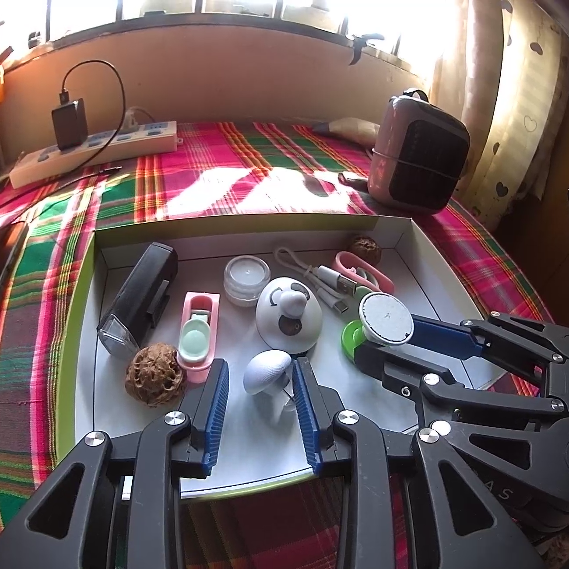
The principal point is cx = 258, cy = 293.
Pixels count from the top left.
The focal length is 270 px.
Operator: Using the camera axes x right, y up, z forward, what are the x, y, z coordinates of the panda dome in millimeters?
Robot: (15, -9, 137)
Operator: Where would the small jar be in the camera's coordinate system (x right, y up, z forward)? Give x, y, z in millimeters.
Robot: (-7, 12, 154)
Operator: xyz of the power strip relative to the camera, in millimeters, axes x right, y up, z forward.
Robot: (-208, 186, 255)
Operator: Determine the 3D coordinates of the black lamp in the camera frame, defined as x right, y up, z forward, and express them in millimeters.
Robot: (-58, 0, 125)
